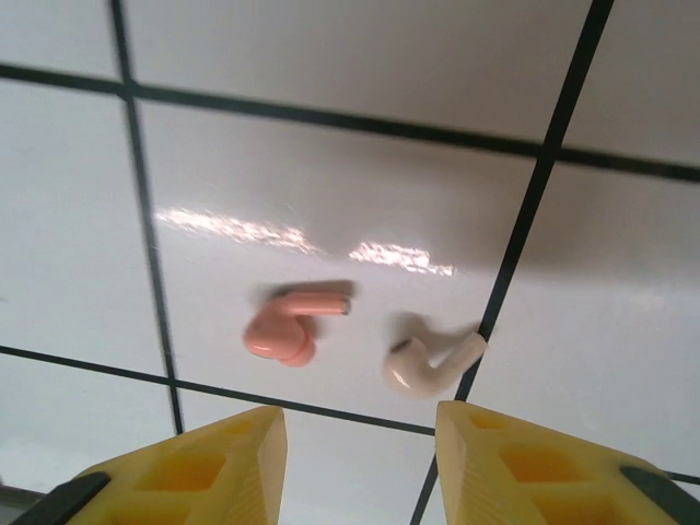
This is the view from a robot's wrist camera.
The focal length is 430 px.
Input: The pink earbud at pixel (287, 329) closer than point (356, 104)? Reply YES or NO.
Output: NO.
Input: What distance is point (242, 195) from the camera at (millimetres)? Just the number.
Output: 113
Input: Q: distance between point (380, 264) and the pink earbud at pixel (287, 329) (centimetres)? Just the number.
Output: 3.2
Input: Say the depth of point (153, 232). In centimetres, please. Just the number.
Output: 12.3
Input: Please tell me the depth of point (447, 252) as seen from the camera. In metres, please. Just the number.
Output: 0.114
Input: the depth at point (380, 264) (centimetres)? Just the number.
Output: 11.8
